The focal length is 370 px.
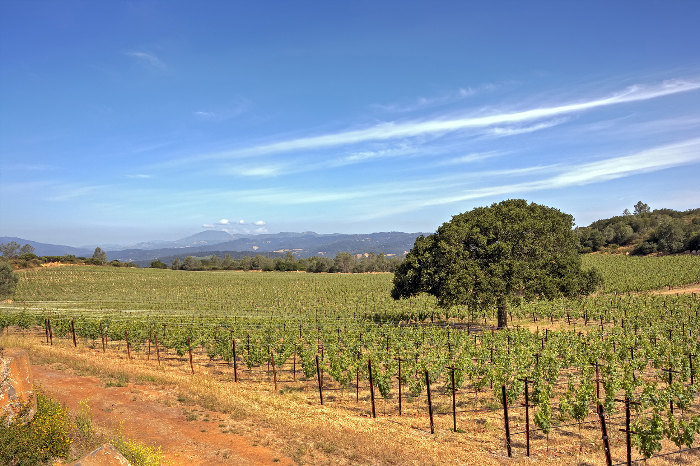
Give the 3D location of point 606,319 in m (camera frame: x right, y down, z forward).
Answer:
(19.11, 6.42, 27.80)

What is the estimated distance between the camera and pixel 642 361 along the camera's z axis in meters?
14.7

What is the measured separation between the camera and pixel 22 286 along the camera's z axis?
64.4 m

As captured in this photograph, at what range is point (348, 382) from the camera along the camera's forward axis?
14938 mm

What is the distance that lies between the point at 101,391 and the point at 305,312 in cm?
2477

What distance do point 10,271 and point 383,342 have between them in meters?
56.6

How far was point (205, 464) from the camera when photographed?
9.27 metres

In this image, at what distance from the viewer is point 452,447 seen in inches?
393

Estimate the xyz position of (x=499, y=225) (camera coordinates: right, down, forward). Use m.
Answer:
(9.94, -0.49, 24.91)

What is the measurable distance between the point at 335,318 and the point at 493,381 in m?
19.6

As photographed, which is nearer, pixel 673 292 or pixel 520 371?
pixel 520 371

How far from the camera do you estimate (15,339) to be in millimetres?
23062

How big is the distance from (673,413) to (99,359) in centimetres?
2561

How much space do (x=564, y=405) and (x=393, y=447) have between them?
16.2ft

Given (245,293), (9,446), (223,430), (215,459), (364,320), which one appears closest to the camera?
(9,446)

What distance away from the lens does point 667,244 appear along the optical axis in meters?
79.9

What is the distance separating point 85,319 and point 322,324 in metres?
17.4

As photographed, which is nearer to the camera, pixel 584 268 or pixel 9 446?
pixel 9 446

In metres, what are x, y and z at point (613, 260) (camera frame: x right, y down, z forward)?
(55.05, 5.66, 78.00)

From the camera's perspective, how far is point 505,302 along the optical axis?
988 inches

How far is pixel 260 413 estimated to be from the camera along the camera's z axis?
40.9 feet

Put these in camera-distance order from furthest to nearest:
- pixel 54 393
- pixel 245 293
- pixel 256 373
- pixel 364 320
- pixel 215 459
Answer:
pixel 245 293 > pixel 364 320 > pixel 256 373 > pixel 54 393 > pixel 215 459

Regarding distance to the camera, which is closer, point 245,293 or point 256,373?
point 256,373
